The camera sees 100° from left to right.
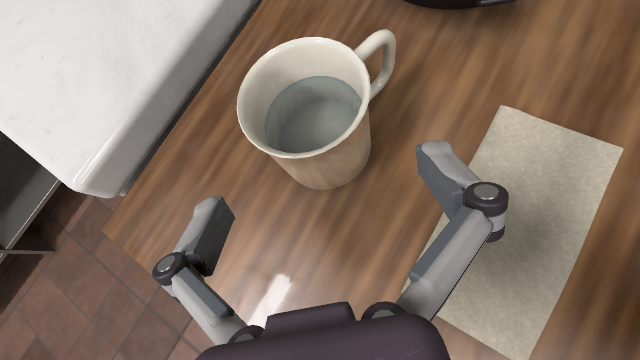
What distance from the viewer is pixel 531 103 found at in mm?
207

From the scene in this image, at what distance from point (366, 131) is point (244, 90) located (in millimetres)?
81

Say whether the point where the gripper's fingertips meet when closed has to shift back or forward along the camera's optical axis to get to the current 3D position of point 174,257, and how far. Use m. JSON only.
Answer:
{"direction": "back", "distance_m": 0.029}

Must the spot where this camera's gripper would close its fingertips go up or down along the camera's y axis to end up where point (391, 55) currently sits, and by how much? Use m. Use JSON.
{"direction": "up", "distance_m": 0.088}

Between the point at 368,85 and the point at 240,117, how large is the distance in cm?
7.6

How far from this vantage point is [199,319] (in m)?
0.081

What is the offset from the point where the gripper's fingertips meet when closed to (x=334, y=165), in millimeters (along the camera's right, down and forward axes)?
(10, -11, 42)

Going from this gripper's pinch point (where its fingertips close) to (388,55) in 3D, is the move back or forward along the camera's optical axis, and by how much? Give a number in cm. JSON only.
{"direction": "forward", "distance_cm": 5.9}

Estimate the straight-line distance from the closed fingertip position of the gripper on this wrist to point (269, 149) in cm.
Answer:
4.0

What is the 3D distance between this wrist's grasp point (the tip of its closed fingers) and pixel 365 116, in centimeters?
5.6

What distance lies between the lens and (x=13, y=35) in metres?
0.378

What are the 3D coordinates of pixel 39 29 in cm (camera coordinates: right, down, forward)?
(-38.2, -20.5, 36.9)

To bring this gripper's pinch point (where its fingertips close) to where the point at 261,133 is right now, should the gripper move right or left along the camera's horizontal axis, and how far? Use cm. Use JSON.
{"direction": "left", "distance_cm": 3.9}

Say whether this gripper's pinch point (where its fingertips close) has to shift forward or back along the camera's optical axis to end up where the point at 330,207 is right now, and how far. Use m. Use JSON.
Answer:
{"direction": "forward", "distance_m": 0.087}

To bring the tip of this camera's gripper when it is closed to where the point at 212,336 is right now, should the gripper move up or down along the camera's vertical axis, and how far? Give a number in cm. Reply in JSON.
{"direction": "down", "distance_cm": 4.2}

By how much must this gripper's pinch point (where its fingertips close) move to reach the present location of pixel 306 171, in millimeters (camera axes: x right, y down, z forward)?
(-8, -7, 44)

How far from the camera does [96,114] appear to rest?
30.0 cm

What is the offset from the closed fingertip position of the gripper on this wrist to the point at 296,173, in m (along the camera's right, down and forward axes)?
(-0.015, -0.006, 0.055)

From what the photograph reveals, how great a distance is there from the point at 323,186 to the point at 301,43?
0.100 m

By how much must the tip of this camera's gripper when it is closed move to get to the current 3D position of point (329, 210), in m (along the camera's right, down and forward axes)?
(0.008, 0.023, 0.086)
